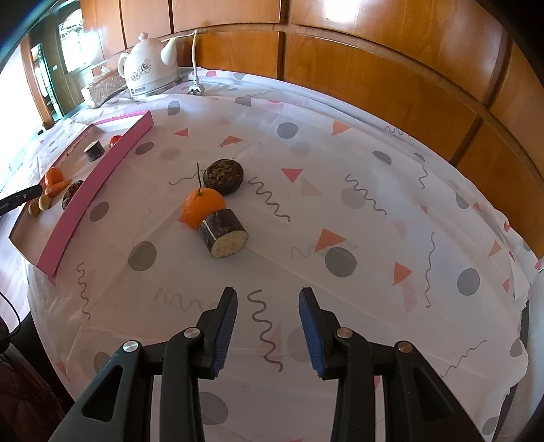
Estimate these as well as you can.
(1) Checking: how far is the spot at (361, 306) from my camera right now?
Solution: 16.4 centimeters.
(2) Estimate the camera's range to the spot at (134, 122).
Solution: 28.4 centimeters.
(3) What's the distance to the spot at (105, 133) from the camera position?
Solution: 29.5 centimeters.
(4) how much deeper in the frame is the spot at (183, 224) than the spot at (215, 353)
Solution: 12.6 centimeters.
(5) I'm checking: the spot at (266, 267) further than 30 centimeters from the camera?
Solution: No.
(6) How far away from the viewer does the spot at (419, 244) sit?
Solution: 19.2 centimeters.
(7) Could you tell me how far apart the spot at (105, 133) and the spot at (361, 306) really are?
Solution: 51.8 centimeters.
